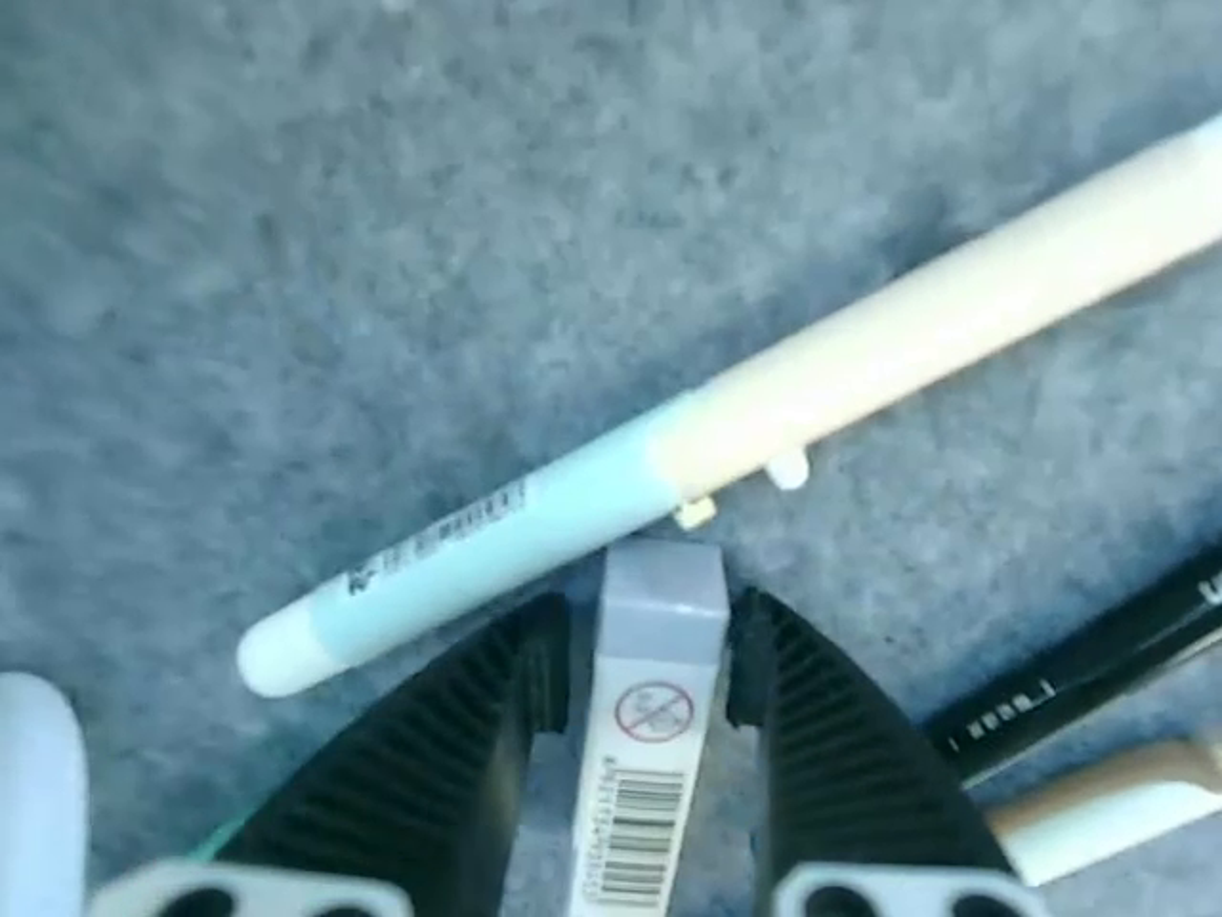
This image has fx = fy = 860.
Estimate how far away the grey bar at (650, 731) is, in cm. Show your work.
Real size ~ 1.6 cm
Edges: (586, 724), (705, 738)
Apparent size = sqrt((705 - 586)**2 + (738 - 724)**2) = 120 px
Distance = focal length * real size / apparent size = 860 * 1.6 / 120 = 11.5 cm
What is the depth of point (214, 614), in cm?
12.1
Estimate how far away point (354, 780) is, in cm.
8.9
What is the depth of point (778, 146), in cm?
9.5
